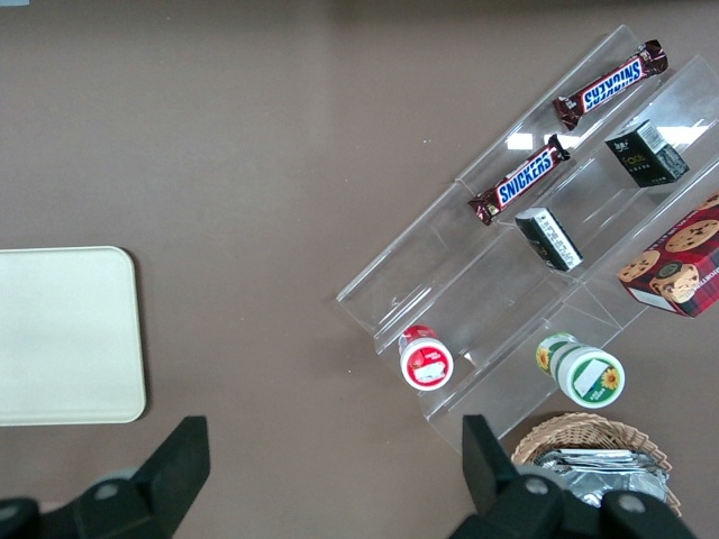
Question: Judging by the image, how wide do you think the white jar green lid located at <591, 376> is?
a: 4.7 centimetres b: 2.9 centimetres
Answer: a

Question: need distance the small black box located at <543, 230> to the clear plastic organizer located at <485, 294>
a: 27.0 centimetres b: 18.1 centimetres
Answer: b

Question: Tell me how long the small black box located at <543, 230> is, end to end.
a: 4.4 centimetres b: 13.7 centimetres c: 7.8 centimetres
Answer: c

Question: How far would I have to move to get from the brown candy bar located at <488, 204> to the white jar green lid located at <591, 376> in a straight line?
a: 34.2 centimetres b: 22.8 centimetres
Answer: b

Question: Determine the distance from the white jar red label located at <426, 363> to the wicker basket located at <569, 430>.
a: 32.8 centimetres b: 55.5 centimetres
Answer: a

